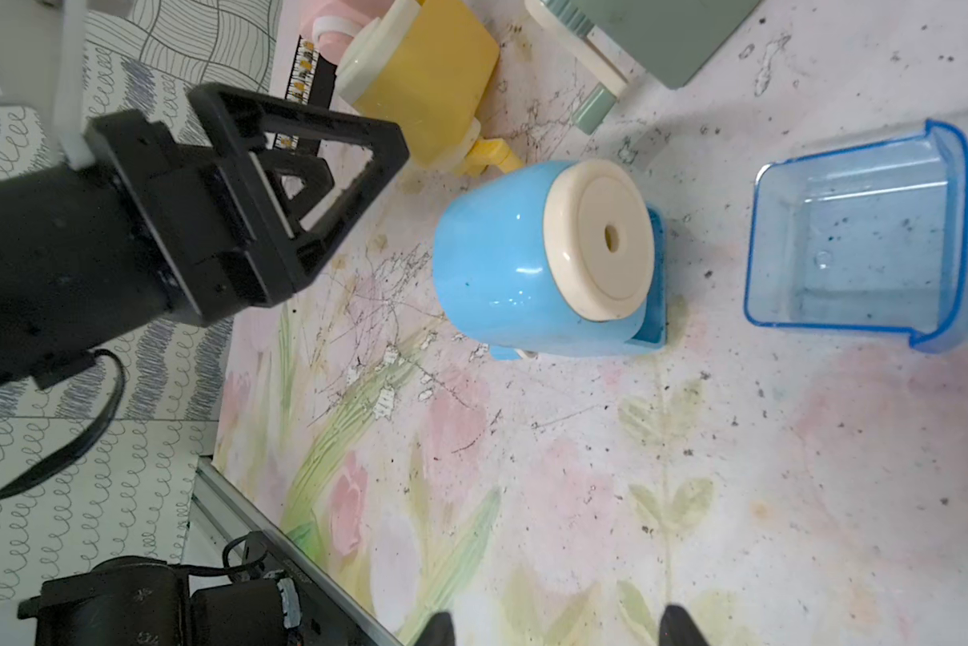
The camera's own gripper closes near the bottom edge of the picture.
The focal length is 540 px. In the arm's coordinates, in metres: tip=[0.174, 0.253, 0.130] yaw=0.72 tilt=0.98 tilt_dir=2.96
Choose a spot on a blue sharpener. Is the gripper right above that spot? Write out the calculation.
Blue sharpener: pixel (519, 261)
Going straight down, the gripper lands at: (796, 565)
Offset right in the picture ≈ -0.045 m
Offset up in the picture ≈ 0.087 m
Picture right, in the arm's axes = (cos(yaw), sin(yaw)) = (cos(0.72), sin(0.72)) = (0.752, 0.659)
Picture up, in the arm's axes = (-sin(yaw), cos(yaw)) = (-0.659, 0.752)
Move = offset right × picture right + offset up × picture up = -0.045 × (0.752, 0.659) + 0.087 × (-0.659, 0.752) = (-0.091, 0.036) m
Target = tip + move = (0.174, 0.253) + (-0.091, 0.036) = (0.083, 0.289) m
Distance to move = √((-0.091)² + 0.036²) = 0.098 m
Lined up (within 0.02 m)? 0.098 ≥ 0.02, so no
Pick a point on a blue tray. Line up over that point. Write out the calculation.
Blue tray: pixel (860, 245)
Going straight down, the gripper lands at: (796, 565)
Offset right in the picture ≈ 0.032 m
Offset up in the picture ≈ 0.096 m
Picture right, in the arm's axes = (cos(yaw), sin(yaw)) = (cos(0.72), sin(0.72)) = (0.752, 0.659)
Picture up, in the arm's axes = (-sin(yaw), cos(yaw)) = (-0.659, 0.752)
Move = offset right × picture right + offset up × picture up = 0.032 × (0.752, 0.659) + 0.096 × (-0.659, 0.752) = (-0.039, 0.093) m
Target = tip + move = (0.174, 0.253) + (-0.039, 0.093) = (0.135, 0.346) m
Distance to move = √((-0.039)² + 0.093²) = 0.101 m
Lined up before the move (within 0.02 m)? 0.101 ≥ 0.02, so no
